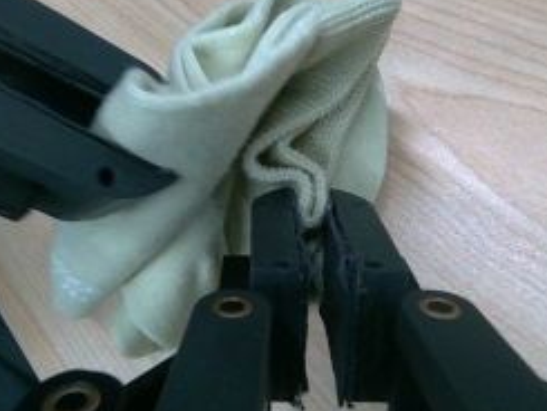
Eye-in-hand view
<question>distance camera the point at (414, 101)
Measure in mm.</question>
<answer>Around 123 mm.</answer>
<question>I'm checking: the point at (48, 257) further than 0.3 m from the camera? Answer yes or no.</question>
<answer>No.</answer>
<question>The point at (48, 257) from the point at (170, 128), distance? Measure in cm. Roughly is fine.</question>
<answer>I get 10 cm.</answer>
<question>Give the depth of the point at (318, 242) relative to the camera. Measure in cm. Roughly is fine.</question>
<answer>That's 9 cm.</answer>
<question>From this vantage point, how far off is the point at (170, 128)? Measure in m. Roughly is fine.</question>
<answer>0.07 m.</answer>
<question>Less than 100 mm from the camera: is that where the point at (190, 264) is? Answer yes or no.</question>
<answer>Yes.</answer>
